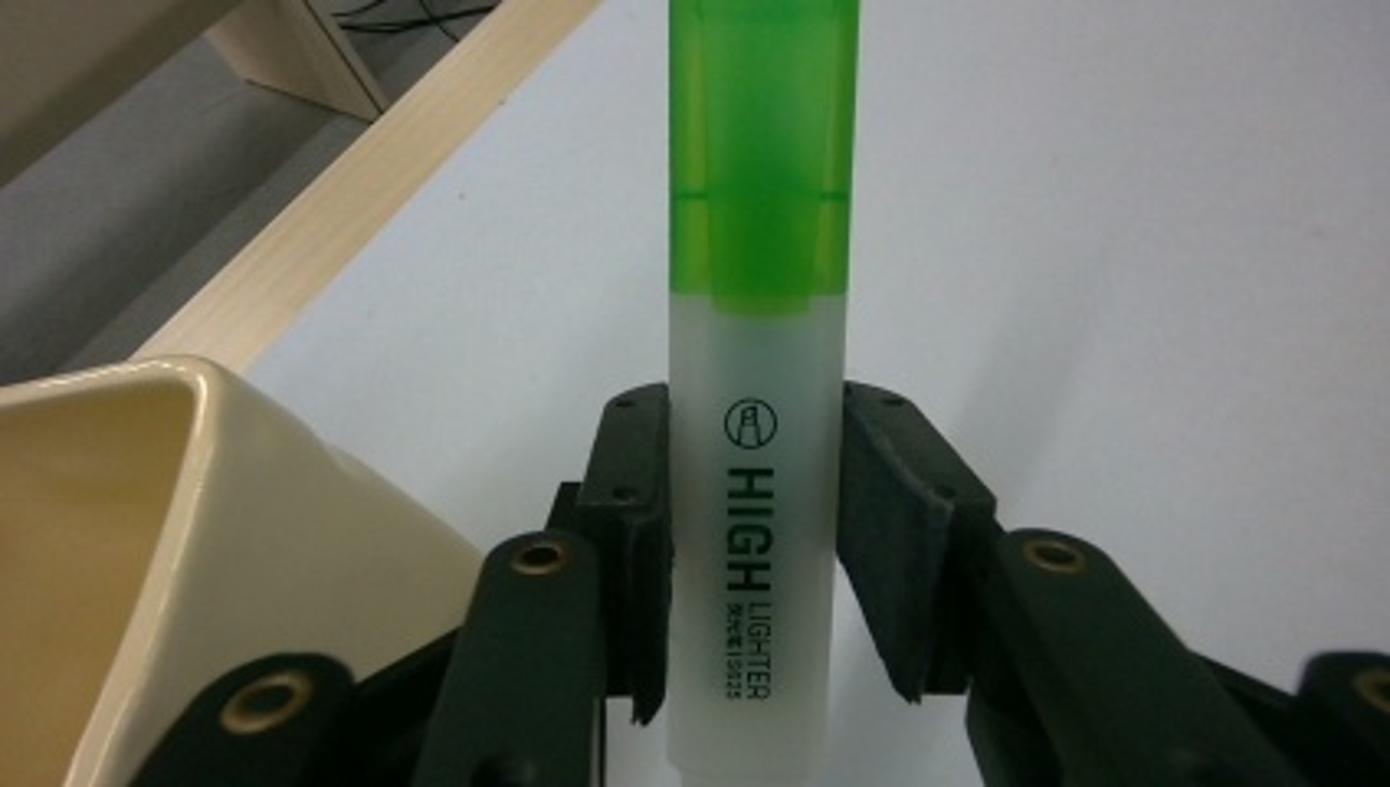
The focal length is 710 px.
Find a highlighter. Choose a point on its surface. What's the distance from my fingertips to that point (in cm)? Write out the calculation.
Where the fingertips would meet: pixel (755, 441), depth: about 11.4 cm
Highlighter: pixel (765, 54), depth: about 7.7 cm
Ahead = object depth - fingertip depth = 7.7 - 11.4 = -3.7 cm
Right of the fingertips: about -0.2 cm
Down from the fingertips: about -4.4 cm
Total distance = sqrt(ahead^2 + right^2 + down^2) = sqrt((-3.7)^2 + (-0.2)^2 + (-4.4)^2) = 5.8 cm
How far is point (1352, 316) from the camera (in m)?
0.198
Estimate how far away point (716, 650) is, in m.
0.093
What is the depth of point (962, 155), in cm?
26.1
